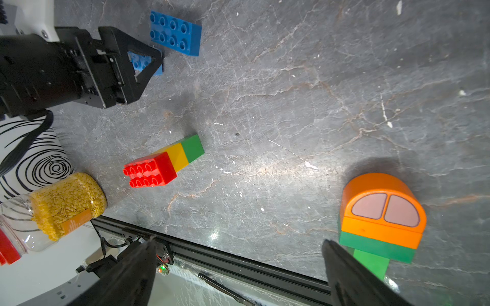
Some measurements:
Operator: longest dimension the blue brick @ (x=177, y=34)
Robot: 6.6 cm.
